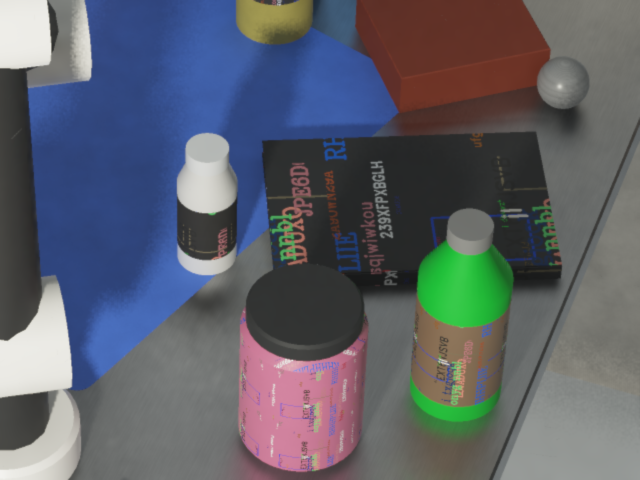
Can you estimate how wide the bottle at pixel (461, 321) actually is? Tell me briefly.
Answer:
To grasp the bottle at pixel (461, 321), the gripper must open about 0.2 feet.
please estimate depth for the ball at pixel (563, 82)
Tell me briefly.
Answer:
The ball at pixel (563, 82) has a depth from the camera of 7.1 feet.
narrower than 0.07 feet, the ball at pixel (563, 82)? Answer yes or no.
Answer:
No.
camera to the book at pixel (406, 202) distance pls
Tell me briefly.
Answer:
The book at pixel (406, 202) appears at a camera distance of 6.9 feet.
